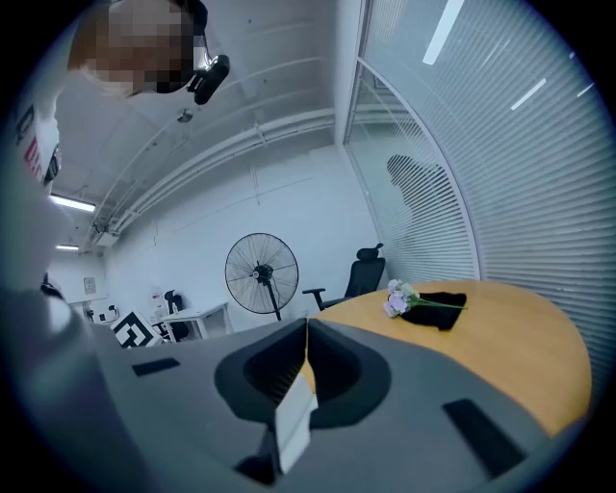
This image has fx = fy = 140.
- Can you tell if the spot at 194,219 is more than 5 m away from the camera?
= No.
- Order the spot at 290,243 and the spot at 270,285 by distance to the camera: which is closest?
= spot at 270,285
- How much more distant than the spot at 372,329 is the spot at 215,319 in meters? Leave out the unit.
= 1.42
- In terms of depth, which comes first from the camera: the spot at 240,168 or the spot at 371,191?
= spot at 371,191
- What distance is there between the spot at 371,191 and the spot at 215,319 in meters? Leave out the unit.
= 2.83
